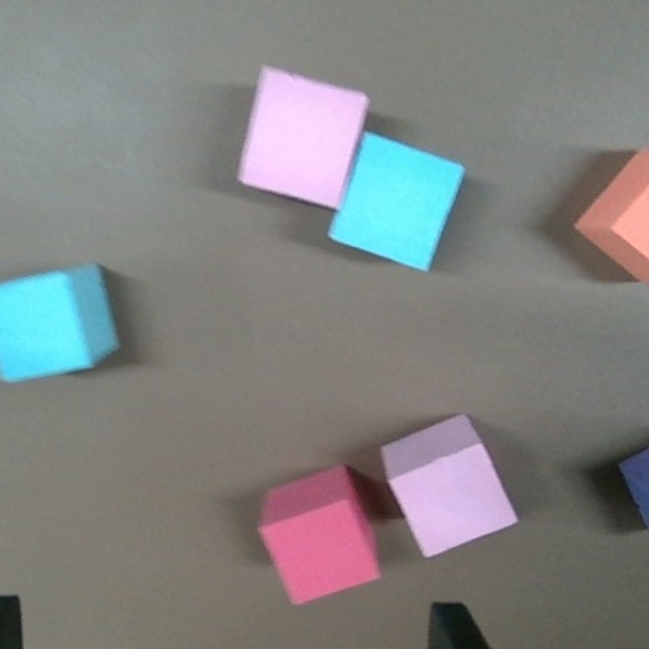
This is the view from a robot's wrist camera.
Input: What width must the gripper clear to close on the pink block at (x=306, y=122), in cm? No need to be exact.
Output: 6 centimeters
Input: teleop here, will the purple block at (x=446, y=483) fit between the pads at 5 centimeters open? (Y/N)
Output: N
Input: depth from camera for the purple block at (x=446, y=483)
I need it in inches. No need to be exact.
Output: 17 inches
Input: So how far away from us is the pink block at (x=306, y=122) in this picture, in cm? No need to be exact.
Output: 38 centimeters
